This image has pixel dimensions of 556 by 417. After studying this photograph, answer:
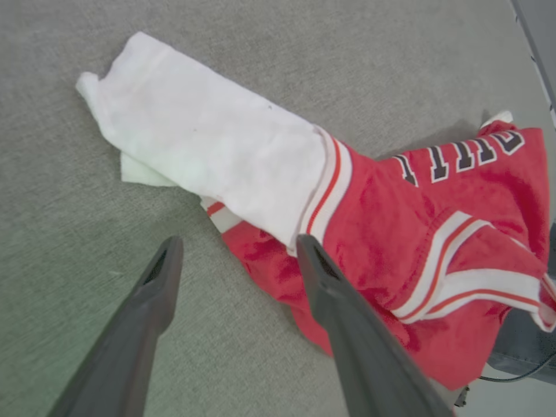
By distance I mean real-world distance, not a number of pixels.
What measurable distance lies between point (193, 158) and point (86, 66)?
73 millimetres

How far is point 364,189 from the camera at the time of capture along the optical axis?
164mm

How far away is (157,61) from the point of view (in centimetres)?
13.2

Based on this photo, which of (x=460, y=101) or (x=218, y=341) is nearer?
(x=218, y=341)

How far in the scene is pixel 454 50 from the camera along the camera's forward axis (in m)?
0.309

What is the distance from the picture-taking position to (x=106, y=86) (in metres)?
0.126

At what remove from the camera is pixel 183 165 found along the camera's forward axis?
0.123m

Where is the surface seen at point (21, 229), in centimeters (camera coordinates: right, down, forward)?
(-10.9, 0.9, 10.8)

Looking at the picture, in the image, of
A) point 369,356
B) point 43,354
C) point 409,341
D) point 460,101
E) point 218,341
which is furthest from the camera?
point 460,101

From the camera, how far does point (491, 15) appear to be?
1.317ft

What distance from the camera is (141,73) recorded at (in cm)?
12.9

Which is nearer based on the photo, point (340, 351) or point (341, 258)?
point (340, 351)

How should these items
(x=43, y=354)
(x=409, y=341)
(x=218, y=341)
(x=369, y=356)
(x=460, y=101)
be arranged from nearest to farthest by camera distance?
(x=369, y=356), (x=43, y=354), (x=218, y=341), (x=409, y=341), (x=460, y=101)

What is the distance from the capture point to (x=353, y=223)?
0.531ft

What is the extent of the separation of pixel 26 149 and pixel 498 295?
0.885ft

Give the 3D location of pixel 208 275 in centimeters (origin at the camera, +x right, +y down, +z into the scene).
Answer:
(-3.6, 3.5, 14.6)

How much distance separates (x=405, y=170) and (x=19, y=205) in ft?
0.765

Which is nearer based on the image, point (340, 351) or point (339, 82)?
point (340, 351)

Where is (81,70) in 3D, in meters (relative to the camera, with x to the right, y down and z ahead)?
(-0.095, -0.067, 0.125)

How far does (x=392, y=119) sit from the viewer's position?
233mm

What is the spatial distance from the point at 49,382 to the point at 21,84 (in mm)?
131

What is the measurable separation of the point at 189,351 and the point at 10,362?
7.5 centimetres

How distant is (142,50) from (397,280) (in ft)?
0.597
